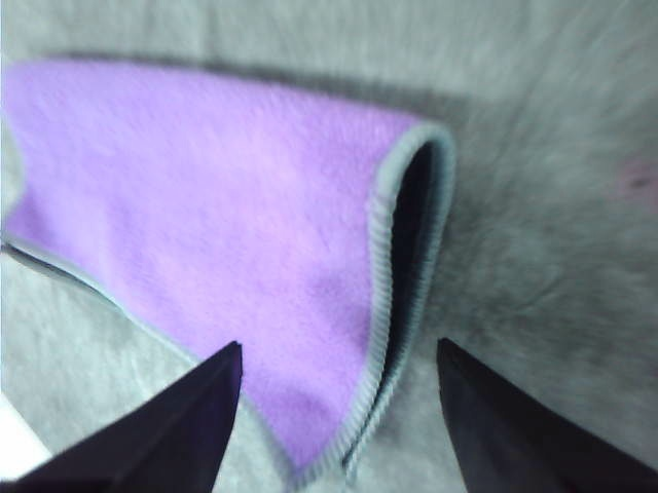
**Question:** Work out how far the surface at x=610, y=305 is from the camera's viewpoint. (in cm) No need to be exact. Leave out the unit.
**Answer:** 10

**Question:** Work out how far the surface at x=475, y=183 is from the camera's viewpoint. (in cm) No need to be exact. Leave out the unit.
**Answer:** 12

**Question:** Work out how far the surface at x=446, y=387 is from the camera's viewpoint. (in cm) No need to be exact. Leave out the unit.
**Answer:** 11

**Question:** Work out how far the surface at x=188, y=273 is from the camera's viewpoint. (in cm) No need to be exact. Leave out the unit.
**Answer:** 18

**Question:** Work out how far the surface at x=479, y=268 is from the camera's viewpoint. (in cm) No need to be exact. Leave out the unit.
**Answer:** 12

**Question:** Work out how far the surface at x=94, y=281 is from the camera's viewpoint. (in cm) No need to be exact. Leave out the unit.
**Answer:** 23

